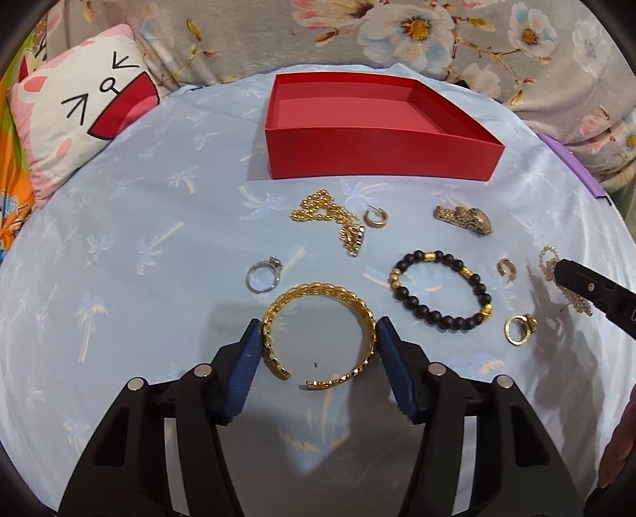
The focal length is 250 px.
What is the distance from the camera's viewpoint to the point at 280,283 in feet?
0.465

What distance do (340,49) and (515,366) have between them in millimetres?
597

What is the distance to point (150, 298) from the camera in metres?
0.132

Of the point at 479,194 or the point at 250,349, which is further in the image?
the point at 479,194

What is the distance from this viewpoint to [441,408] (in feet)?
0.182

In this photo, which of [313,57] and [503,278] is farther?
[313,57]

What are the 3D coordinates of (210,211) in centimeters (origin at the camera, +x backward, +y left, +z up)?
(-17.9, 8.5, 3.7)

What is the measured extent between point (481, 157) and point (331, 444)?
0.268 metres

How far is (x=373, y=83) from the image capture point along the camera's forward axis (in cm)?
32.3

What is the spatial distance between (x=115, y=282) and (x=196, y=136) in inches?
8.94

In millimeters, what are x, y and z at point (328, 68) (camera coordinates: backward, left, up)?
(-412, -22, 407)

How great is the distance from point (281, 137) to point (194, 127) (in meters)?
0.214

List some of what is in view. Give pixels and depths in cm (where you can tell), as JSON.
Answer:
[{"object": "floral blanket", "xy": [397, 35]}, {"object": "pale blue palm-print cloth", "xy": [119, 247], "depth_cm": 15.7}]

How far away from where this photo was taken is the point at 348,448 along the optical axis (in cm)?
8.7

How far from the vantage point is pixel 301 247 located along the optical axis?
0.158 metres

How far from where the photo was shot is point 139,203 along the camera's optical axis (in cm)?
18.9

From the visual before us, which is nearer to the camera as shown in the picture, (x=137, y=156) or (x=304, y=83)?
(x=137, y=156)

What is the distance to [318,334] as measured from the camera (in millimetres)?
123
